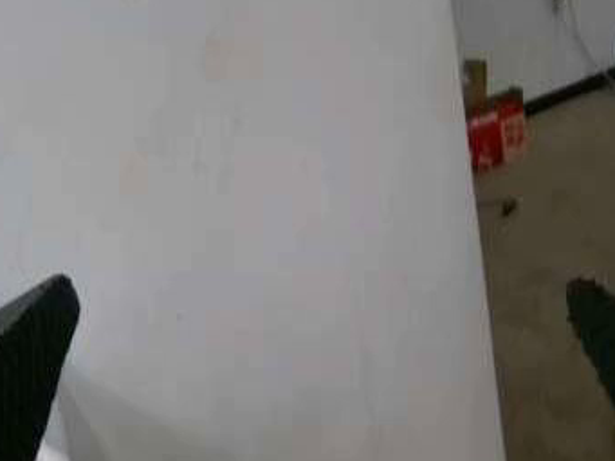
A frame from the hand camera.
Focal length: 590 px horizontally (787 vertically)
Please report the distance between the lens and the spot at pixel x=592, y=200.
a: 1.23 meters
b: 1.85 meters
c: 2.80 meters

b: 1.85 meters

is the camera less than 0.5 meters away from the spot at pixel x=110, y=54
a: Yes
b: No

a: Yes

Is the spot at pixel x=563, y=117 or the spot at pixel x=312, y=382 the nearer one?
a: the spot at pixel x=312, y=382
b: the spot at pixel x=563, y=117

a: the spot at pixel x=312, y=382

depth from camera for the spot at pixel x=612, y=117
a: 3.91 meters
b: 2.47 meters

b: 2.47 meters

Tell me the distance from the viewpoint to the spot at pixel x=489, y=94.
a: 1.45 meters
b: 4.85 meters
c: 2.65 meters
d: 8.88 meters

c: 2.65 meters

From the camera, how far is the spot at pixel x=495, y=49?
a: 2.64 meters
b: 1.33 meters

a: 2.64 meters

